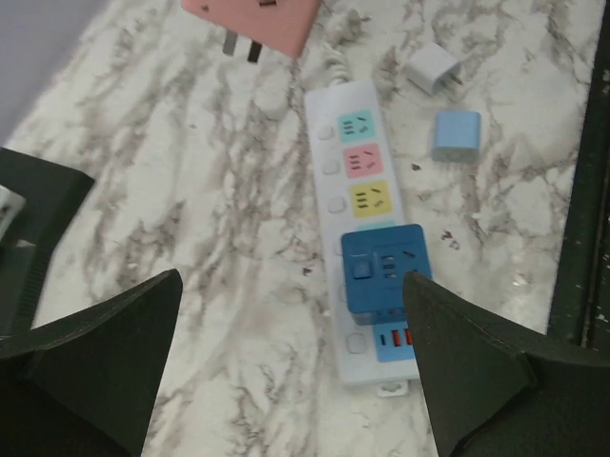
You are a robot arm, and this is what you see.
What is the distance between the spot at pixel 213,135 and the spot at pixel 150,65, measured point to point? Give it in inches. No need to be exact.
7

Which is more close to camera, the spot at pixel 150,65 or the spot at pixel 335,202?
spot at pixel 335,202

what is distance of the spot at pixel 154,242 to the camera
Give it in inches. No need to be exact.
16

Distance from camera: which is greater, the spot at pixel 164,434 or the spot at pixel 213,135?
spot at pixel 213,135

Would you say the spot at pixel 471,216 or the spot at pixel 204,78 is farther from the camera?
spot at pixel 204,78

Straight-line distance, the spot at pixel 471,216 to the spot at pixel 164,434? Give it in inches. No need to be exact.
14

